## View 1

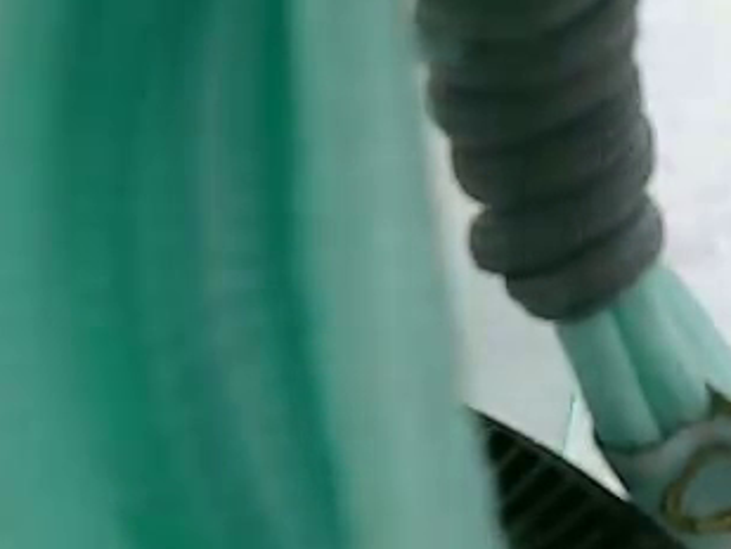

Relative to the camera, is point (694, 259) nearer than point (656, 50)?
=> Yep.
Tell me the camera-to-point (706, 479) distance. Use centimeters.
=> It's 15 cm away.
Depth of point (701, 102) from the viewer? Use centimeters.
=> Close to 35 cm.
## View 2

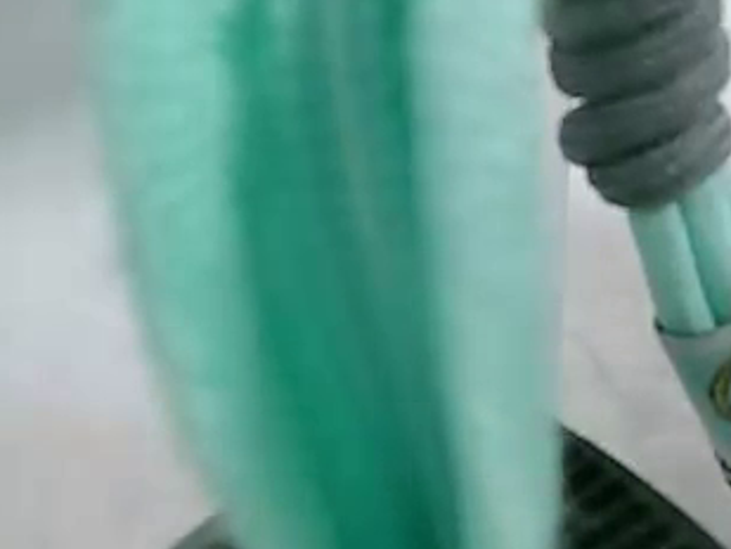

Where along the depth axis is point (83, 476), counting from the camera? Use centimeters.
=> The depth is 29 cm.
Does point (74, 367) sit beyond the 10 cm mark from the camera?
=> Yep.
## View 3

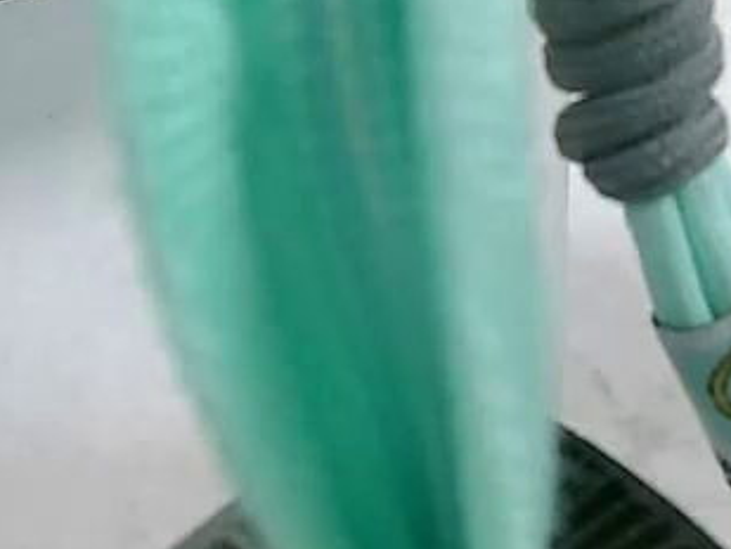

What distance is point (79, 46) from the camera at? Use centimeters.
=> The depth is 45 cm.
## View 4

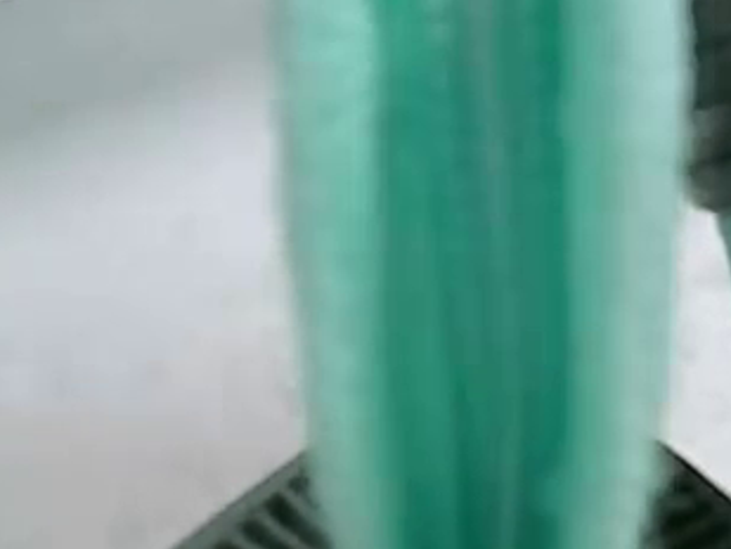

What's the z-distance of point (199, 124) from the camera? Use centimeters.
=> 39 cm.
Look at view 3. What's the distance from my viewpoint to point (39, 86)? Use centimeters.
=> Looks like 43 cm.
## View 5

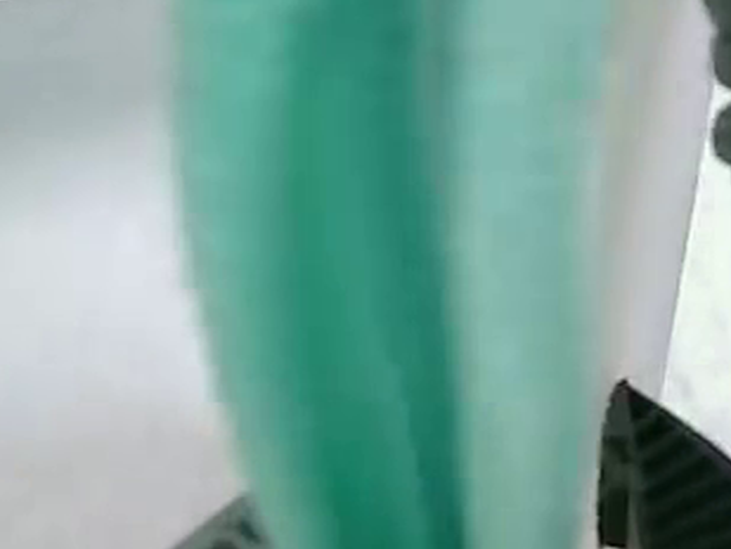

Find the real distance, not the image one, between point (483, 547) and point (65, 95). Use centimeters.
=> Roughly 35 cm in a straight line.
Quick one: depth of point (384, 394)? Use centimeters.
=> It's roughly 10 cm from the lens.
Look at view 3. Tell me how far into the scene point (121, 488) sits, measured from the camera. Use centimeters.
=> Maybe 29 cm.
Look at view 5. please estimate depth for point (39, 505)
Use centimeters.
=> It's 29 cm away.
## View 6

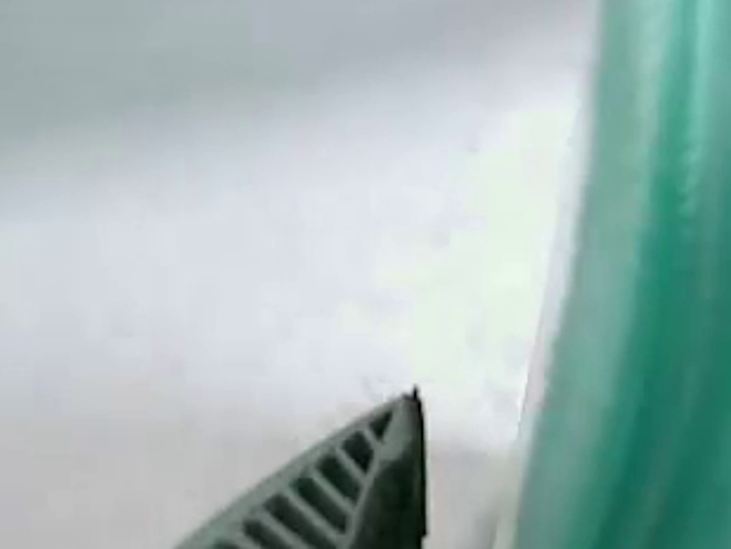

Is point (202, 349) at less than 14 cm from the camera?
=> Nope.
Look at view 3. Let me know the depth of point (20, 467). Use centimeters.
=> It's 30 cm away.
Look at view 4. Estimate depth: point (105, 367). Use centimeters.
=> Maybe 32 cm.
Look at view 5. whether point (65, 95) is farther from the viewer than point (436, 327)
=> Yep.
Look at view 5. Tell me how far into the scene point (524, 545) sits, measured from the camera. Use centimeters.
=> I'd estimate 10 cm.
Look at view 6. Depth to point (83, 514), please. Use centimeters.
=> 30 cm from the camera.
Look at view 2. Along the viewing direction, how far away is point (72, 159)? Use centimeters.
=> Maybe 38 cm.
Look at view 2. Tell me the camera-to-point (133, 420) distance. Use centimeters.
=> 30 cm, roughly.
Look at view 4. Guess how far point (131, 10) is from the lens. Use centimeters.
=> 45 cm, roughly.
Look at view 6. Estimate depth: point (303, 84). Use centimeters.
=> That's 43 cm.
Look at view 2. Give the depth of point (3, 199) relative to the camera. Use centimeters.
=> The camera is 38 cm from point (3, 199).
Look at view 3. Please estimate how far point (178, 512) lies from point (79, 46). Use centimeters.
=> That's roughly 23 cm.
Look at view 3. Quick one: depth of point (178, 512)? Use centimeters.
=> About 28 cm.
